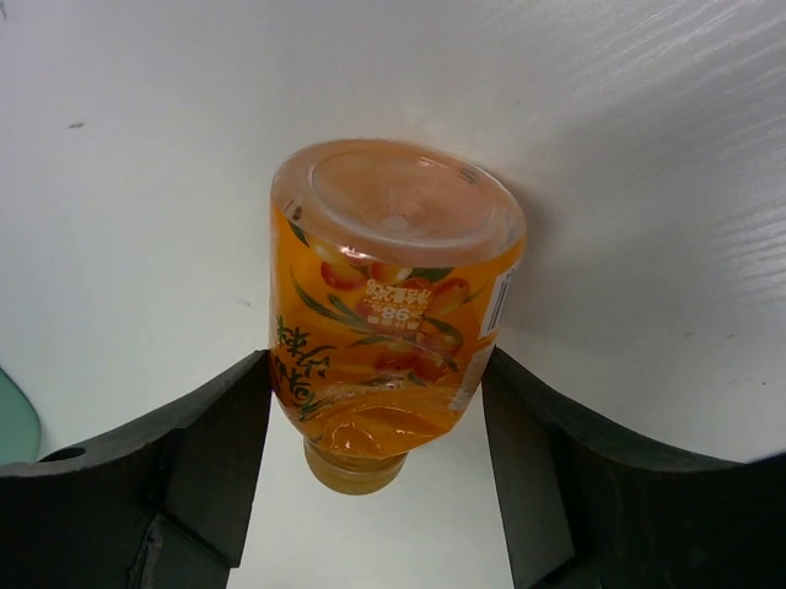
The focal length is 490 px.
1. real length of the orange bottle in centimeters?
10.6 cm
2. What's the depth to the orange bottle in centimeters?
10.7 cm
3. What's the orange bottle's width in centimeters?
5.8 cm
